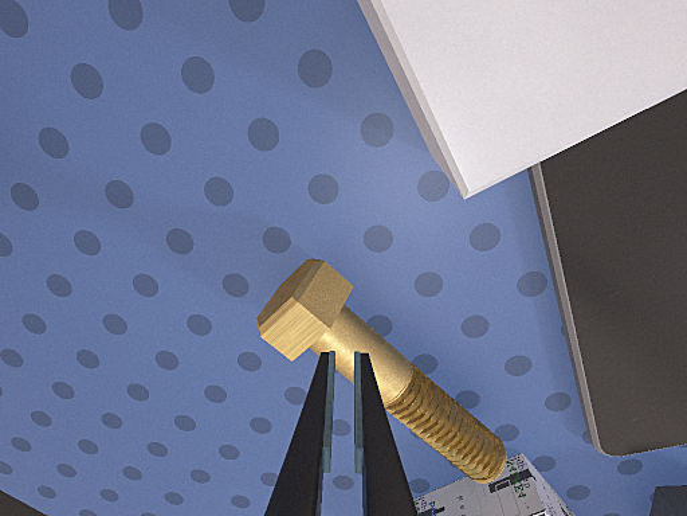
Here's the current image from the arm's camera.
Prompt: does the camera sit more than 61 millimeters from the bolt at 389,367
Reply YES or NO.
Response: YES.

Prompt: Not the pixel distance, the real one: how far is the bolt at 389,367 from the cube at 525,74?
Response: 10 centimeters

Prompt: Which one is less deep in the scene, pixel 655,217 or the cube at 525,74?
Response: The cube at 525,74, by the look of it.

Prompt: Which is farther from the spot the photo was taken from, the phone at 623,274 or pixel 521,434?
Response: Pixel 521,434 is the more distant one.

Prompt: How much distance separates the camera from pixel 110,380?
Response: Its depth is about 18 centimeters.

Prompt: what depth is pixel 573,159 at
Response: About 11 centimeters from the camera.

